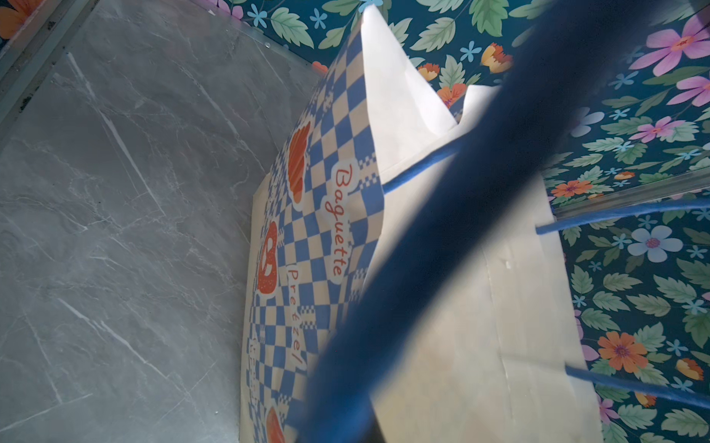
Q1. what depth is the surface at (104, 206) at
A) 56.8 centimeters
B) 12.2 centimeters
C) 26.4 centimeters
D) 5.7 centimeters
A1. C)

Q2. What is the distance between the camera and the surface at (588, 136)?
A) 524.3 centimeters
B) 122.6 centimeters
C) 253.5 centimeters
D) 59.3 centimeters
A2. D)

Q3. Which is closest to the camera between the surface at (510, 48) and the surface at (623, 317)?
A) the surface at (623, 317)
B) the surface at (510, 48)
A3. B)

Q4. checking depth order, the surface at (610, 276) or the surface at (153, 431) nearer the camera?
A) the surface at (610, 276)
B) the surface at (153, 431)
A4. B)

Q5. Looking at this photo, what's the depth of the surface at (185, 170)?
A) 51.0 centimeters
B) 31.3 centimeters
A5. B)

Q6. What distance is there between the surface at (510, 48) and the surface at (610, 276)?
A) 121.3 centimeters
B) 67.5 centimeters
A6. B)

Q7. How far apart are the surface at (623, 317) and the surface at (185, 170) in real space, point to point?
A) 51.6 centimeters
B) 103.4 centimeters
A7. B)

